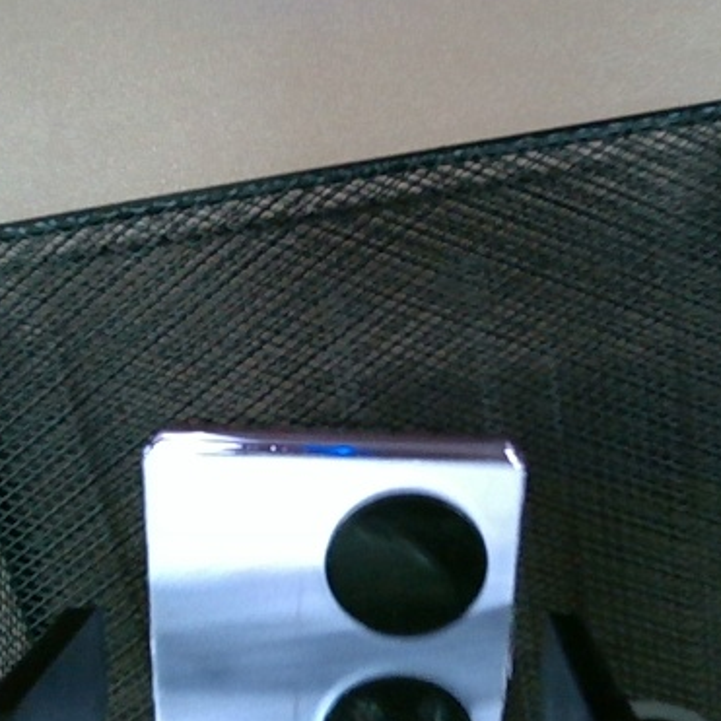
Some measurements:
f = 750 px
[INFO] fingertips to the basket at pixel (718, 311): 14.7 centimeters.
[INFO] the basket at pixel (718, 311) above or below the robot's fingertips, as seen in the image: Above.
